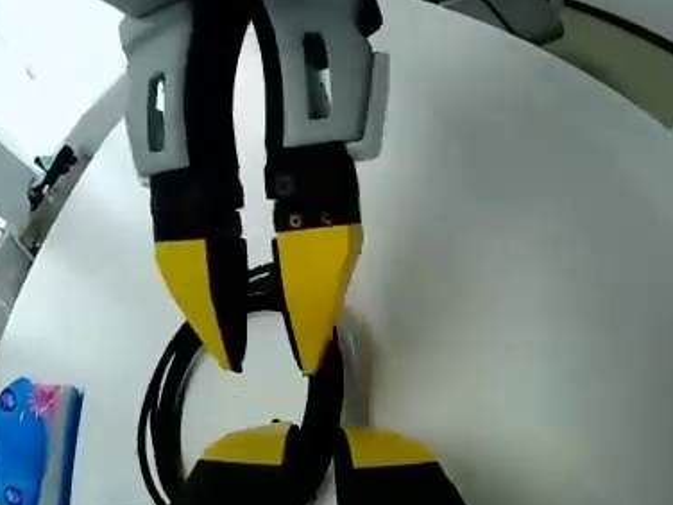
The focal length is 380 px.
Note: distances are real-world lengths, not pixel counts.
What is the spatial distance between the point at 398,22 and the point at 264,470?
39.0cm

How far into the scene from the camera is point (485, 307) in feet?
0.433

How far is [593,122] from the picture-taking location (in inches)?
5.69

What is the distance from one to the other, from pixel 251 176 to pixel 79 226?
60.6cm

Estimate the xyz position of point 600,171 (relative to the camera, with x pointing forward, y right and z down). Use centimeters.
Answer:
(13.1, 11.3, -3.5)

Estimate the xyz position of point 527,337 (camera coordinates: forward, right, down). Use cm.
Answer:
(11.7, 6.6, 2.9)

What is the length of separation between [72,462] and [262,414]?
0.695ft

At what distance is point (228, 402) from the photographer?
0.568 feet

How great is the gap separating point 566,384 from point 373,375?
0.073 meters

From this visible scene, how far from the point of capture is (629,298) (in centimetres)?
10.0

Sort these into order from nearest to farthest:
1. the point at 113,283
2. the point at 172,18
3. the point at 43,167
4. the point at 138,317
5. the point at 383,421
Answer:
the point at 172,18 → the point at 383,421 → the point at 138,317 → the point at 113,283 → the point at 43,167

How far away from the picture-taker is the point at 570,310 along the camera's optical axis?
11.2 cm

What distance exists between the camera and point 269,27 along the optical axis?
0.349 ft

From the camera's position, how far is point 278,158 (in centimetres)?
11.0

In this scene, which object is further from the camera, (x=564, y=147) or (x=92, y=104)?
(x=92, y=104)

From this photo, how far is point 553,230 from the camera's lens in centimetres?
13.2

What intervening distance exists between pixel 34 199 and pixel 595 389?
2685 millimetres

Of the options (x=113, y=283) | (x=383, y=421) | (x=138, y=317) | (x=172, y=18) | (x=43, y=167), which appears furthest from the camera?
(x=43, y=167)

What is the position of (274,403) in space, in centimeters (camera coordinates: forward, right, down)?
(15.9, -2.7, 6.7)

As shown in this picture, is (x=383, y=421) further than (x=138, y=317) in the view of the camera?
No

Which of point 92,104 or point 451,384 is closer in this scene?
point 451,384

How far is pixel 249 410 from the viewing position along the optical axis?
163 millimetres

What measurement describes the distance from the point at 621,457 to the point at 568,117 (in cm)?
15.4
